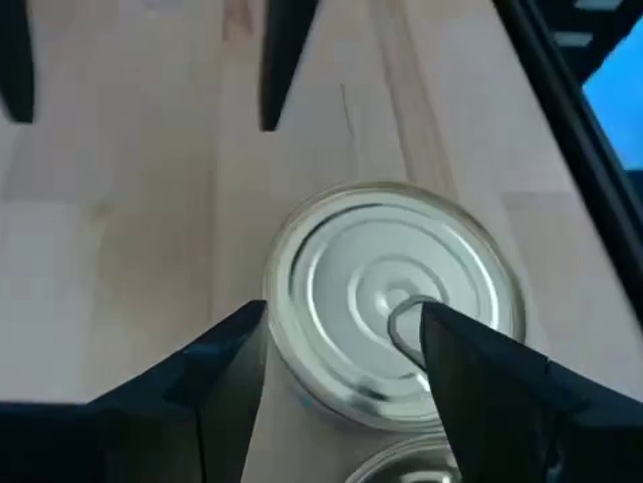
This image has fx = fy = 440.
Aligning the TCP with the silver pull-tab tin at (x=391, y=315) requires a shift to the right.
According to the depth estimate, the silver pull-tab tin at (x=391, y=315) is 13.7 cm from the camera.
